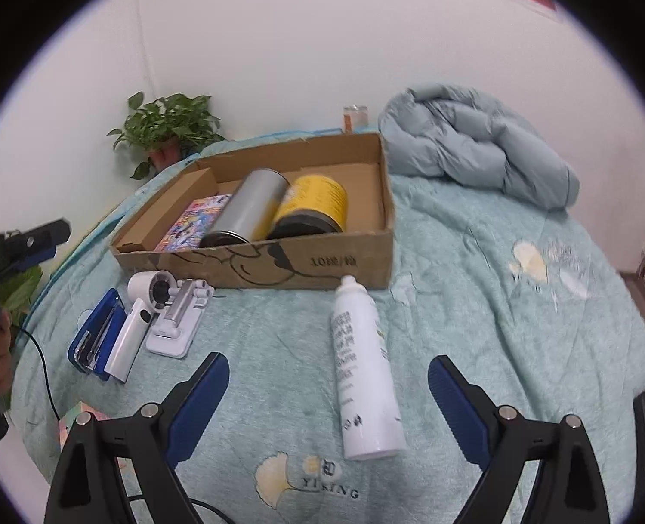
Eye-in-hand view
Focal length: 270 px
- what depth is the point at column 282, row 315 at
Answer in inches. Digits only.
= 10.9
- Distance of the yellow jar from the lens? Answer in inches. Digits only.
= 11.0
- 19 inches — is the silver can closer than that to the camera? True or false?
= true
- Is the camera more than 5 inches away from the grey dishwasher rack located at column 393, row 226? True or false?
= no grey dishwasher rack visible
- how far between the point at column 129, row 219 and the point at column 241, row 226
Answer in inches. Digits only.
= 11.8
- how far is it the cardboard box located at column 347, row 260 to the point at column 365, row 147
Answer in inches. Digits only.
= 13.5
